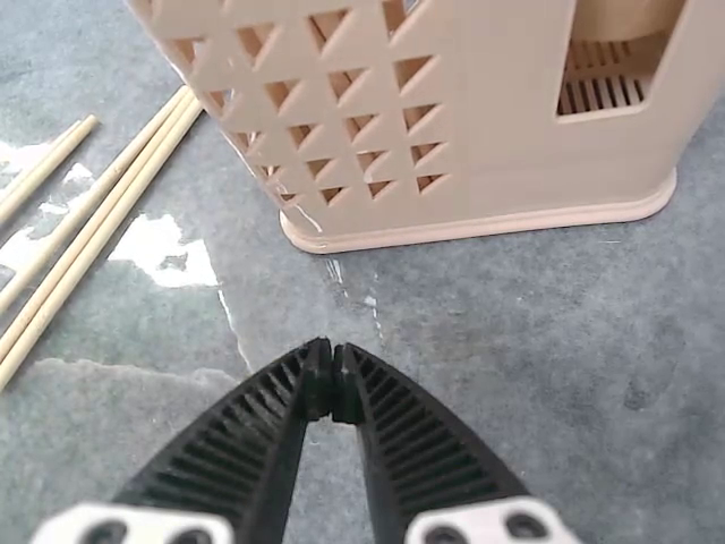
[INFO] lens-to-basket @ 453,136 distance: 14.0 cm
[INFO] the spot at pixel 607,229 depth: 18.2 cm
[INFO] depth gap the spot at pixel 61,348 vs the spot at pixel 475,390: 3.7 cm
